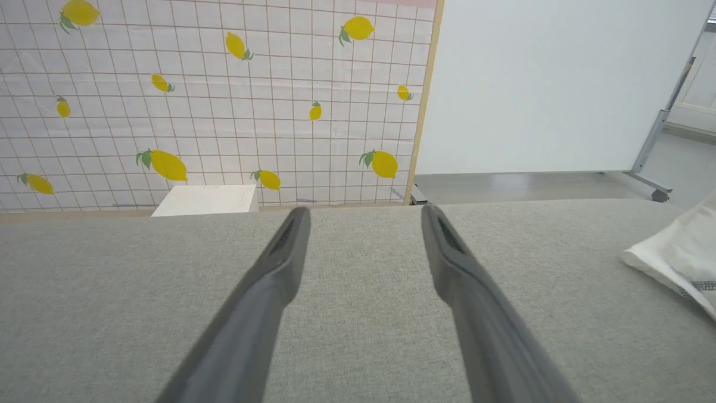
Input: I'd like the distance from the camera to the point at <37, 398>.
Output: The point at <37, 398> is at a depth of 15.7 cm.
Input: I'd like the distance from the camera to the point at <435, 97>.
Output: The point at <435, 97> is at a depth of 98.4 cm.
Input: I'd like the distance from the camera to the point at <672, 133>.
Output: The point at <672, 133> is at a depth of 220.6 cm.
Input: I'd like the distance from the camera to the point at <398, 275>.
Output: The point at <398, 275> is at a depth of 26.5 cm.
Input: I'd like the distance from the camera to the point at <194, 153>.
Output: The point at <194, 153> is at a depth of 77.2 cm.
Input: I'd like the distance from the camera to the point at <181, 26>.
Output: The point at <181, 26> is at a depth of 62.0 cm.
